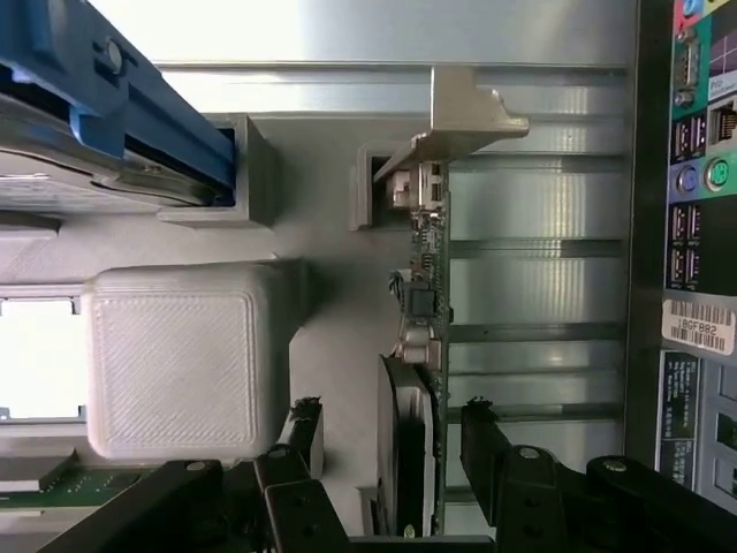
Query: The surface at <222, 283> vs the surface at <681, 220>: is the first one farther from the camera?
Result: No
Query: The gpu at pixel <423, 302> is how far from the camera? (in centimeters) Answer in a sentence.
Result: The gpu at pixel <423, 302> is at a depth of 13.4 cm.
Query: Which is nearer to the camera, would you say: the surface at <71, 381> or the surface at <65, 68>? Answer in a sentence.
Result: Of the surface at <71, 381> and the surface at <65, 68>, the lower depth value goes to the surface at <65, 68>.
Query: please estimate depth for the surface at <612, 39>
(in centimeters) Answer in a sentence.
Result: From the viewpoint of this photo, the surface at <612, 39> is 20.2 cm away.
Query: How far back from the lens is the surface at <156, 160>? (in centimeters) Tell me briefly.
Result: The surface at <156, 160> is at a depth of 10.7 cm.
Query: Is the separation between the surface at <617, 433> and the camera under 10 cm?
Result: No
